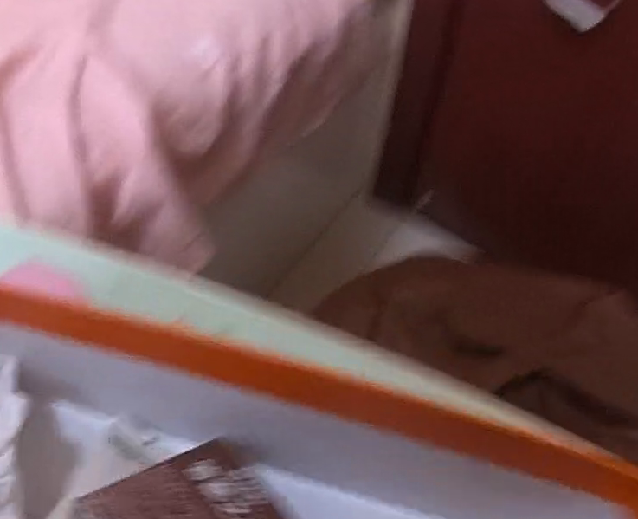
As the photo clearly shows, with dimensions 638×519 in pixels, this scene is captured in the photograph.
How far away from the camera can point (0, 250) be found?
22.2 cm

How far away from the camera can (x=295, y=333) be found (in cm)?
21.1

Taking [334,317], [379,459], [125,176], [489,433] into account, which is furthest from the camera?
[334,317]

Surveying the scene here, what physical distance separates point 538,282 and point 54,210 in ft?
1.947

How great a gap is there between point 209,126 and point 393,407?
0.366 m

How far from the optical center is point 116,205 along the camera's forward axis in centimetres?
37.7

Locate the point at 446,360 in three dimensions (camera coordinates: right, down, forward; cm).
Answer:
(14.5, 10.7, 58.2)

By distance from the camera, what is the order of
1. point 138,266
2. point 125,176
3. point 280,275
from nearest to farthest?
point 138,266 < point 125,176 < point 280,275

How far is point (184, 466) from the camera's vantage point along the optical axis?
13.9 centimetres

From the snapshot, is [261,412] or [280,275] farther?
[280,275]

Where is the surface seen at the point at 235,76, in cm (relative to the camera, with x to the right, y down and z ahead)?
(-6.7, -16.9, 46.5)

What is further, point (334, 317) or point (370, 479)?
point (334, 317)

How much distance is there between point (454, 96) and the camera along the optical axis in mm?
814

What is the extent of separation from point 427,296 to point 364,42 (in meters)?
0.338

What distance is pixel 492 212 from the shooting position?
916 mm

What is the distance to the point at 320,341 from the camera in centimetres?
20.9

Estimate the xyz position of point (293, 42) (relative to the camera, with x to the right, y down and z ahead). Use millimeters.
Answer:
(-16, -226, 523)

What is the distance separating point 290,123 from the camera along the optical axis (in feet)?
1.900

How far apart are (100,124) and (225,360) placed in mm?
305

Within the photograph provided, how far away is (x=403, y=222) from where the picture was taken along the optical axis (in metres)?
1.016

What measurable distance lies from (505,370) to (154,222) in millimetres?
407

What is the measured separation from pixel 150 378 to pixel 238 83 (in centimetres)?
37.9

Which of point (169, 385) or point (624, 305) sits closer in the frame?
point (169, 385)
